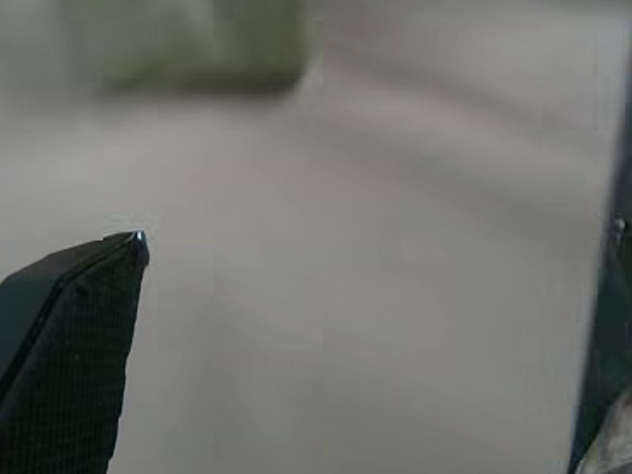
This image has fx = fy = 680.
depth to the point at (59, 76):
0.289 m
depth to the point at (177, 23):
0.268 m
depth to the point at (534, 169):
0.248 m
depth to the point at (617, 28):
0.330 m
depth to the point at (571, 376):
0.185 m
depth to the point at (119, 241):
0.097 m
